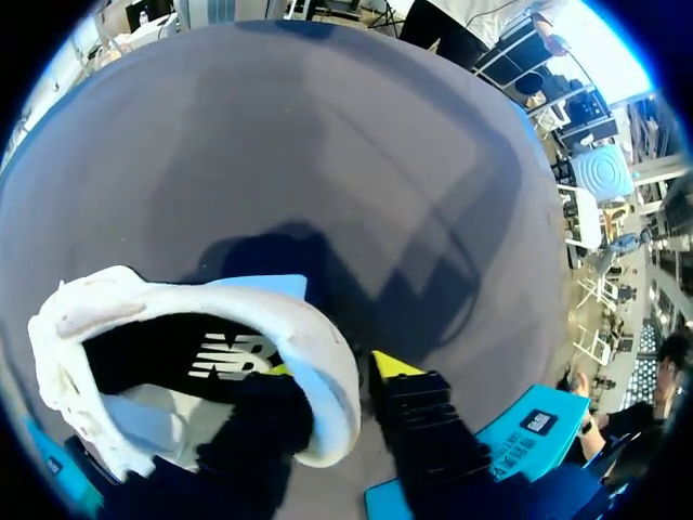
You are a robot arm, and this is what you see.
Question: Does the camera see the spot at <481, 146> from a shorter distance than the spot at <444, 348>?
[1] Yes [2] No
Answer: [2] No

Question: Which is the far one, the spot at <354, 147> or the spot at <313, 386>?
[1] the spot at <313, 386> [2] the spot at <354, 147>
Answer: [2] the spot at <354, 147>

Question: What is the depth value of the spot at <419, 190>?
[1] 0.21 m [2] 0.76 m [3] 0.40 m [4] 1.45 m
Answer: [1] 0.21 m

